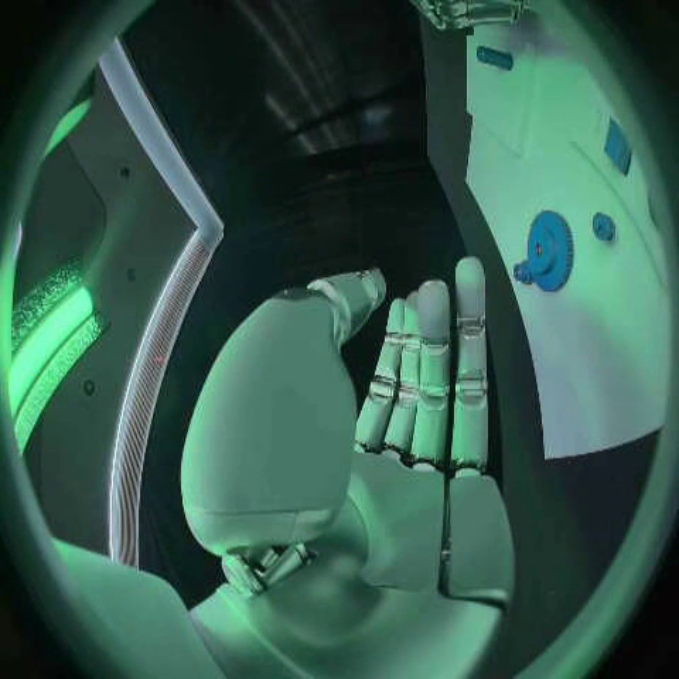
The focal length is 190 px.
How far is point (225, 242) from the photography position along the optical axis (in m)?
1.03

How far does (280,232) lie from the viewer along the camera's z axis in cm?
83.5

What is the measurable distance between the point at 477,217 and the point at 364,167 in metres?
0.69

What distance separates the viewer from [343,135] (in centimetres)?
69.2

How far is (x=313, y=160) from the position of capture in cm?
79.6

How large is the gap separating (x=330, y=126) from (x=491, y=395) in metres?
1.00

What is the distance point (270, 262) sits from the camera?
78.1 centimetres

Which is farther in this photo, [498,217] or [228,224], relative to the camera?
[228,224]

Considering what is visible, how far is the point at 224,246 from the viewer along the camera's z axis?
1.02 metres

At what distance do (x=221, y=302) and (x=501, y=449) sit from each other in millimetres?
1087

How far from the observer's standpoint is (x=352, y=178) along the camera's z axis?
79.7cm

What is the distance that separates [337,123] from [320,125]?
0.264 feet

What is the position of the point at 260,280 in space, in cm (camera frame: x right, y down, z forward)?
(-34.7, -20.2, 76.5)

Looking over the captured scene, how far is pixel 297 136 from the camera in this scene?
71.9 cm

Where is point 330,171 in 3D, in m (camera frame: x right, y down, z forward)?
(-0.059, -0.671, 0.820)

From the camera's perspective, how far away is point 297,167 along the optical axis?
0.83m

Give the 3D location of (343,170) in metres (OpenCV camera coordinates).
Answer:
(0.004, -0.665, 0.804)

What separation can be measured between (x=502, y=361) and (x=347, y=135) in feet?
3.04

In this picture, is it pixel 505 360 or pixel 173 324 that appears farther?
pixel 173 324

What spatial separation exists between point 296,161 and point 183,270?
853 mm
